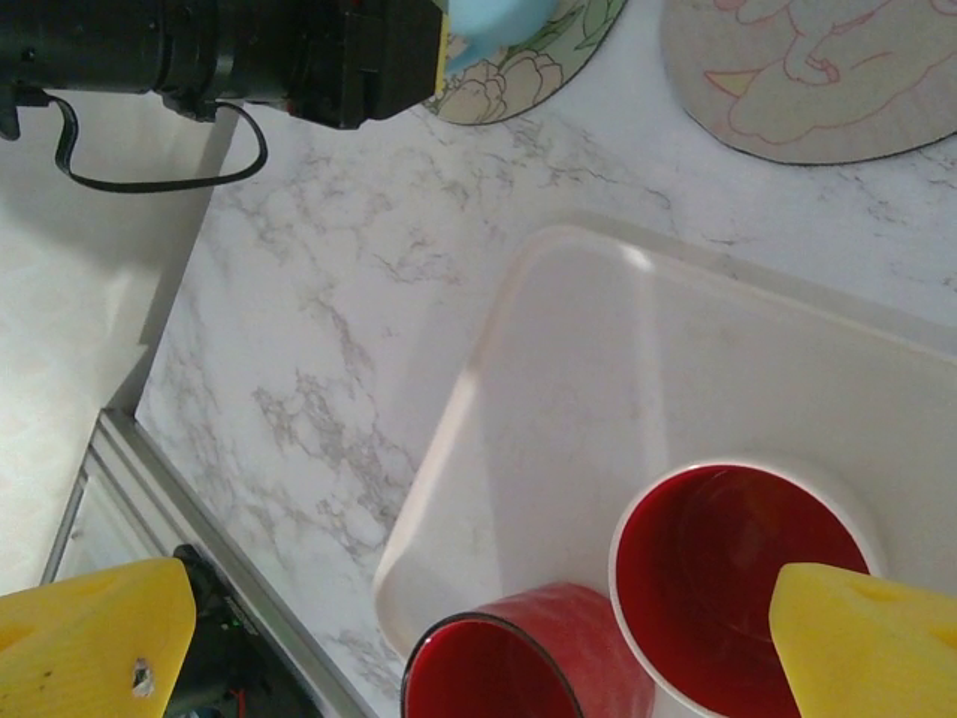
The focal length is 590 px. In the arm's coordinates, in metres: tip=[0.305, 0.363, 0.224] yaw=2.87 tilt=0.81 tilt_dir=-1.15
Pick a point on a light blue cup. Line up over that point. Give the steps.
Light blue cup: at (494, 23)
Spot straight below the gripper: (738, 509)
Offset right in the picture ≈ -0.100 m
Offset up in the picture ≈ 0.256 m
Picture right, in the arm's axes = (cos(yaw), sin(yaw)) = (cos(2.87), sin(2.87)) = (-0.963, 0.268)
Picture up, in the arm's axes = (-sin(yaw), cos(yaw)) = (-0.268, -0.963)
Move = offset right * picture right + offset up * picture up = -0.100 * (-0.963, 0.268) + 0.256 * (-0.268, -0.963) = (0.028, -0.273) m
New position = tip + move = (0.305, 0.363) + (0.028, -0.273) = (0.333, 0.090) m
Length of the move = sqrt(0.028^2 + (-0.273)^2) = 0.274 m
Lined up before the move (within 0.02 m)? 0.274 >= 0.02, so no
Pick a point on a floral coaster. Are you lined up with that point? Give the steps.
Floral coaster: at (546, 60)
Spot straight below the gripper: (738, 509)
Offset right in the picture ≈ -0.088 m
Offset up in the picture ≈ 0.252 m
Picture right, in the arm's axes = (cos(yaw), sin(yaw)) = (cos(2.87), sin(2.87)) = (-0.963, 0.268)
Picture up, in the arm's axes = (-sin(yaw), cos(yaw)) = (-0.268, -0.963)
Move = offset right * picture right + offset up * picture up = -0.088 * (-0.963, 0.268) + 0.252 * (-0.268, -0.963) = (0.017, -0.266) m
New position = tip + move = (0.305, 0.363) + (0.017, -0.266) = (0.322, 0.097) m
Length of the move = sqrt(0.017^2 + (-0.266)^2) = 0.267 m
Lined up (within 0.02 m)? 0.267 >= 0.02, so no
